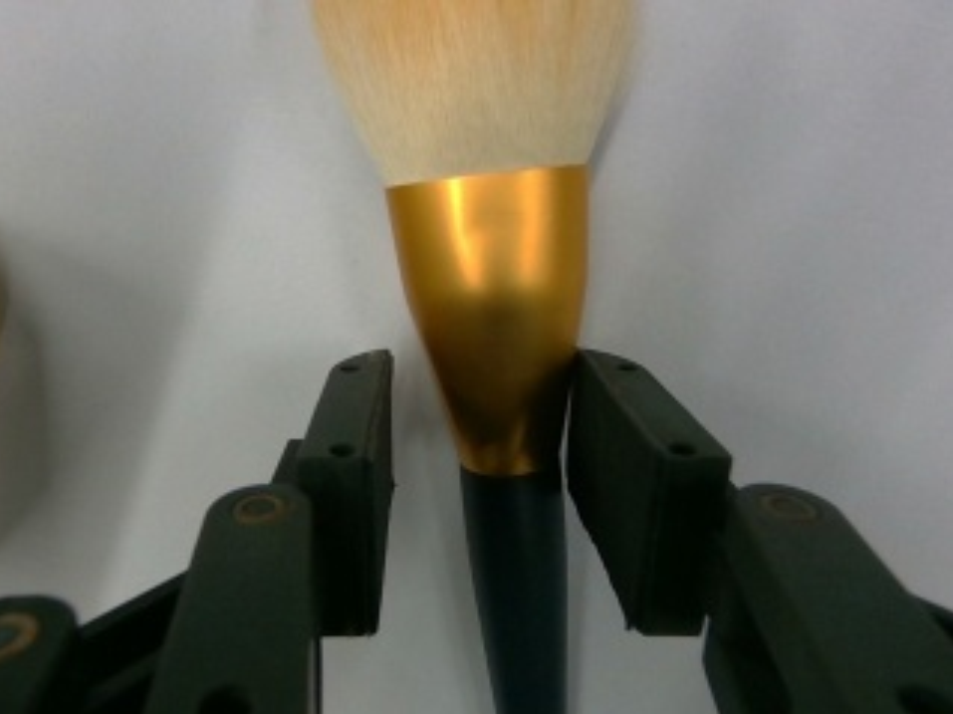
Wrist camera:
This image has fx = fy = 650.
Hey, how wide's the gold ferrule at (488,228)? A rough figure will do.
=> I'd say 0.02 m.
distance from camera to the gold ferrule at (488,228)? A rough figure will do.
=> Approximately 0.08 m.
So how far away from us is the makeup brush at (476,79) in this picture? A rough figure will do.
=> 0.08 m from the camera.
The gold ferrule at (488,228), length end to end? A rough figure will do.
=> I'd guess 0.04 m.
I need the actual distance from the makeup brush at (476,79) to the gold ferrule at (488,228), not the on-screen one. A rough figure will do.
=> roughly 0.02 m
